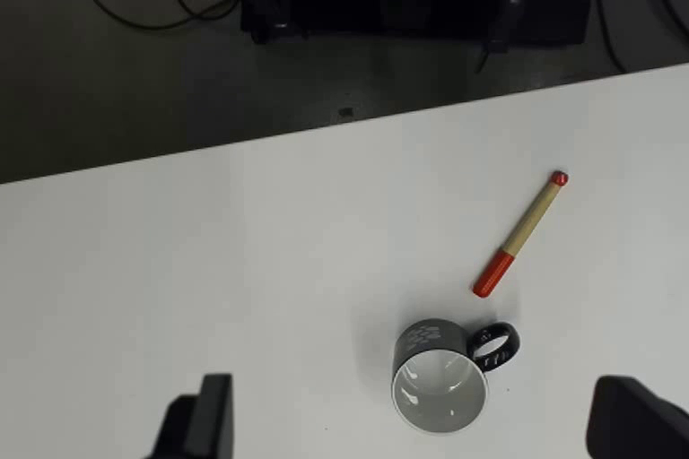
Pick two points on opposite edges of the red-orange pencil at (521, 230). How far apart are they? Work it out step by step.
Real size ≈ 13.8 cm
Edge pixels: (477, 295), (562, 172)
Size in pixels = √((562 − 477)² + (295 − 172)²) = 150 px
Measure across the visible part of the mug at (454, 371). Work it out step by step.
Real size ≈ 10.9 cm
Edge pixels: (452, 432), (457, 325)
Size in pixels = √((457 − 452)² + (432 − 325)²) = 107 px
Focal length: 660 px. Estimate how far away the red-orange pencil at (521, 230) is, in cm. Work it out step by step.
Distance = focal length × real size ÷ size in pixels = 660 × 13.8 ÷ 150 = 60.7 cm
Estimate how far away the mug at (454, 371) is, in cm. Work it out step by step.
Distance = focal length × real size ÷ size in pixels = 660 × 10.9 ÷ 107 = 67.2 cm
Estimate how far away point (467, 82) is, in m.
1.39
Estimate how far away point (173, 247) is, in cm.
72.1
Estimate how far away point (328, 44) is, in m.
1.42
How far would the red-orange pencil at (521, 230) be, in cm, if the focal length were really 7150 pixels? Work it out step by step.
Distance = focal length × real size ÷ size in pixels = 7150 × 13.8 ÷ 150 = 657.8 cm
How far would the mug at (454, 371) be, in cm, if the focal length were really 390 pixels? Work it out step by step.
Distance = focal length × real size ÷ size in pixels = 390 × 10.9 ÷ 107 = 39.7 cm
